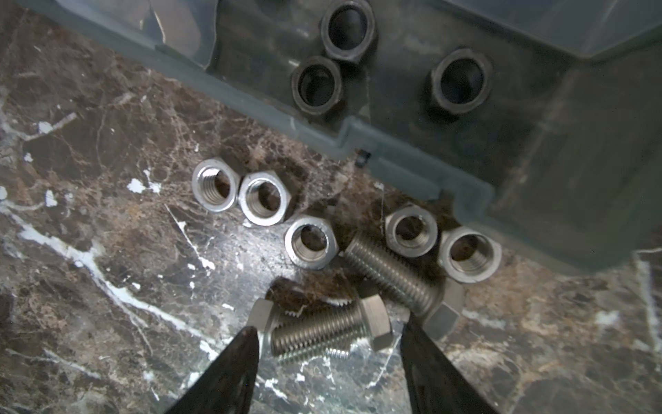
> What lateral correction lines the TCP up with the screw at pixel (314, 332) in m? Just the number. Count right as positive.
-0.006
> how far away is the screw at pixel (314, 332) from the camera in this shot
I need it in m. Just the number.
0.099
